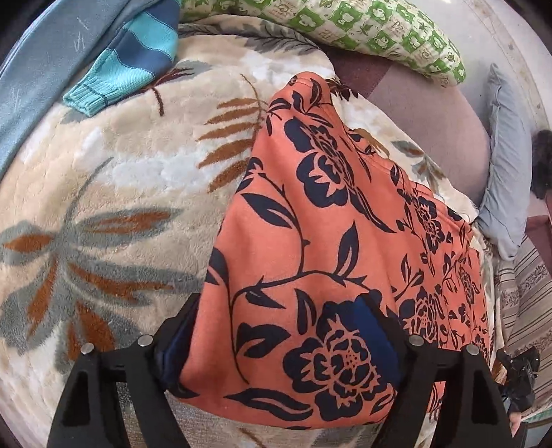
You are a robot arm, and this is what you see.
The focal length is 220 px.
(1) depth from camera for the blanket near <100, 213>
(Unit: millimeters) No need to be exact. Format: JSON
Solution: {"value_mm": 104}
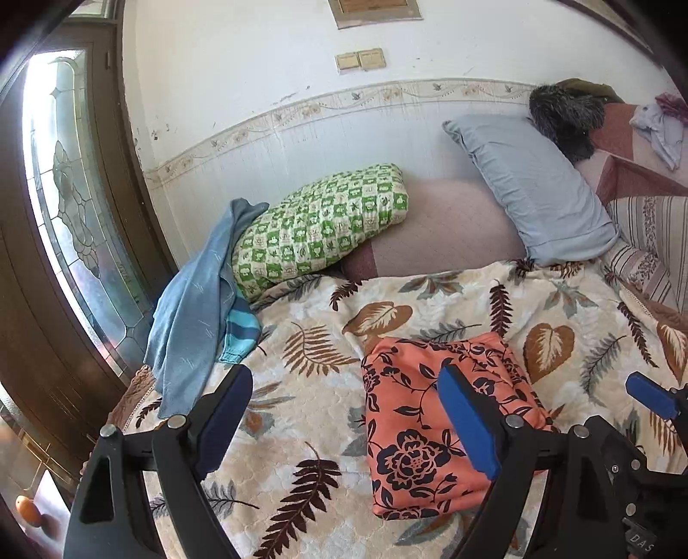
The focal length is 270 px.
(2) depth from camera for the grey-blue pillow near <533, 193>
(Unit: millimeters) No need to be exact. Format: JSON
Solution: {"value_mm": 525}
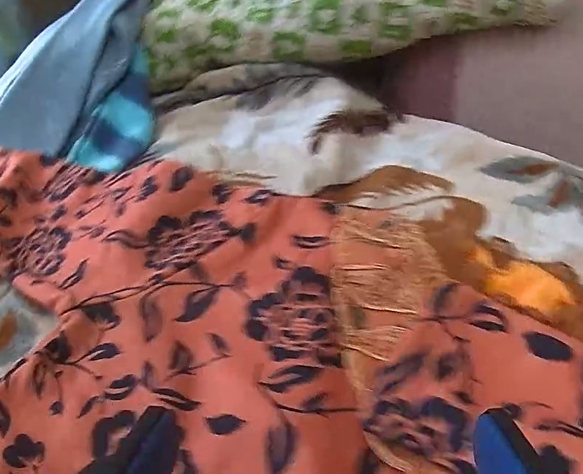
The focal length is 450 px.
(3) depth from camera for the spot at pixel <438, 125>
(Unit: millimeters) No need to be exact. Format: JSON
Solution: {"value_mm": 452}
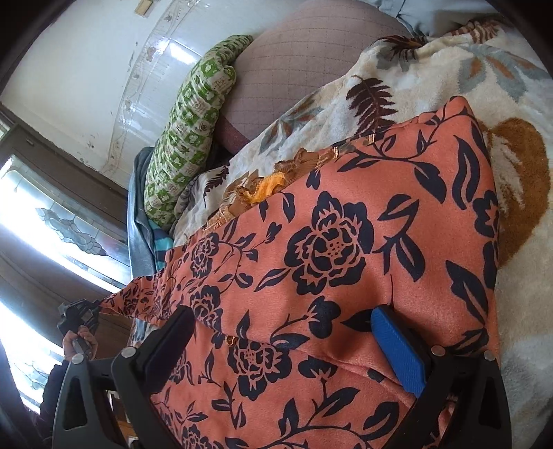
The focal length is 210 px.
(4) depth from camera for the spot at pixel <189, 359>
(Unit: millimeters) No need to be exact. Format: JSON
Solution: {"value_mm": 225}
